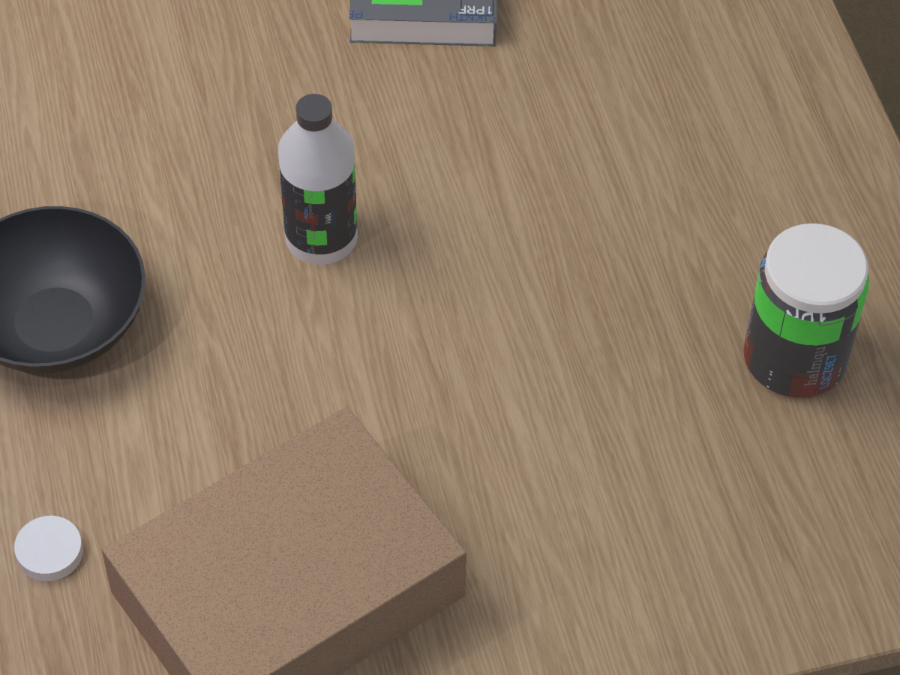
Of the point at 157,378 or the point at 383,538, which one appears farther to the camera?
the point at 157,378

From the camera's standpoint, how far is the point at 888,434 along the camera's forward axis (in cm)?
194.7

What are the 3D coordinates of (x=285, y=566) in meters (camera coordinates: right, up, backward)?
(-0.127, -0.177, -1.788)

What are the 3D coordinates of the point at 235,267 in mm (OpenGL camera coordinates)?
(-189, 62, -2039)

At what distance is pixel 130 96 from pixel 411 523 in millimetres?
567

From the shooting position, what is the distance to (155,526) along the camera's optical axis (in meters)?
1.807

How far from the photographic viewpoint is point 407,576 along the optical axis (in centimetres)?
178.4

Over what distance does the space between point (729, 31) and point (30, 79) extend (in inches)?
26.00

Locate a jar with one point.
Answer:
[806, 310]

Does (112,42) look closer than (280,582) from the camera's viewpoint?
No

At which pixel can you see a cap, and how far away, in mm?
[48,548], 1861 mm

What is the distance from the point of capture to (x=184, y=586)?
5.830 ft

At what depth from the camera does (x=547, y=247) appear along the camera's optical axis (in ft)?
6.742

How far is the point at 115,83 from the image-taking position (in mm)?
2158

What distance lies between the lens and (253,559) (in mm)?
1791

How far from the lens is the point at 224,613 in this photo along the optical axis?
5.787 ft

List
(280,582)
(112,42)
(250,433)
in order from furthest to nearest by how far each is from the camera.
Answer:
(112,42) > (250,433) > (280,582)

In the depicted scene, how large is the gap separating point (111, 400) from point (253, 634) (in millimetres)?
300

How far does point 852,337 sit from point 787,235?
0.341 feet
